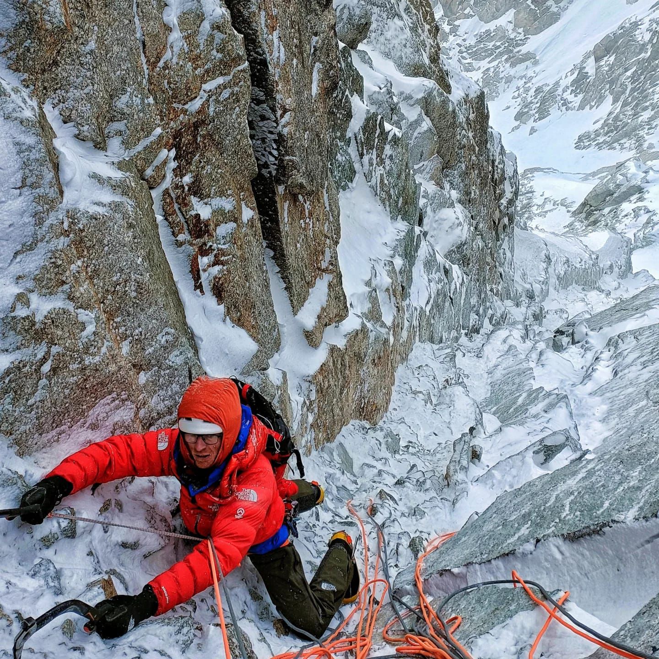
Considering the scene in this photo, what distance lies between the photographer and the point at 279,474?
394 centimetres

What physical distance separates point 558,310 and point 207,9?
21971mm

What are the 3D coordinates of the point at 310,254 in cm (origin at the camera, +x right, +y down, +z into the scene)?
(-27, -107, 678)

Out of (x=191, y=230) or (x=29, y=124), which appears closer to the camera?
(x=29, y=124)

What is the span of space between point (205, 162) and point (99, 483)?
3076mm

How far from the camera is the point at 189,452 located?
2.96m

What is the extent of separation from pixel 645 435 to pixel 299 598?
3635 mm

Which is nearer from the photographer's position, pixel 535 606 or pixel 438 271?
pixel 535 606

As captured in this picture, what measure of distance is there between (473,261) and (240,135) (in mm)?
12953

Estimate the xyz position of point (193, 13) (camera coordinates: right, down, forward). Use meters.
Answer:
(-1.24, -2.89, 4.38)

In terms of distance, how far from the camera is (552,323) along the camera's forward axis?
21.2m

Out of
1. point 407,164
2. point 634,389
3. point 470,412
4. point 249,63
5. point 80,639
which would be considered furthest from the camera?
point 407,164

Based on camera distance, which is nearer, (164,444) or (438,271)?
(164,444)

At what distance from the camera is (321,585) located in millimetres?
3742

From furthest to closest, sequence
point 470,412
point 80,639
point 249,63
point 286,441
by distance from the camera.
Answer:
point 470,412, point 249,63, point 286,441, point 80,639

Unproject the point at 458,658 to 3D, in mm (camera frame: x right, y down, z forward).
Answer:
(763, 1947, 2838)

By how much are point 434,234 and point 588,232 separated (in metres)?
29.4

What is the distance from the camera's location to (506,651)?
2.81 metres

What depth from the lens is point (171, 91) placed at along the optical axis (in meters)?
4.29

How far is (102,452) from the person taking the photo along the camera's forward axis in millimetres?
3002

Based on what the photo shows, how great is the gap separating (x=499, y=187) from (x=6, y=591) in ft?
72.2

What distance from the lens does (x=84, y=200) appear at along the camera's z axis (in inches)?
128

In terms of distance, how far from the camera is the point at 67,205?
3121 millimetres
